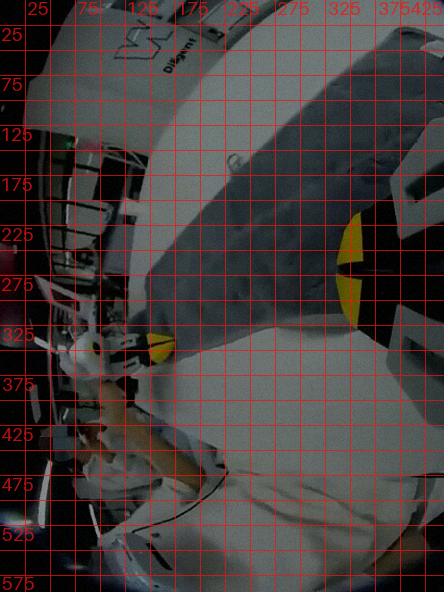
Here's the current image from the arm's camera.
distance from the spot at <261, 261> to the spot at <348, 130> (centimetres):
15.5
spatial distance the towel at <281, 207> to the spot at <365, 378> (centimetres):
16.5
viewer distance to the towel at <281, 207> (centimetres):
18.7
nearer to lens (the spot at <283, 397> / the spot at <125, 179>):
spot at <283, 397>
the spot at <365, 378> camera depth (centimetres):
12.0
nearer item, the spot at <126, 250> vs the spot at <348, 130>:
spot at <348, 130>
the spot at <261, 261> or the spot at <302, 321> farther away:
spot at <261, 261>
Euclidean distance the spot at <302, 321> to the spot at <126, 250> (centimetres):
263.1
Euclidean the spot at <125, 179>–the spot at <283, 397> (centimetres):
292.0
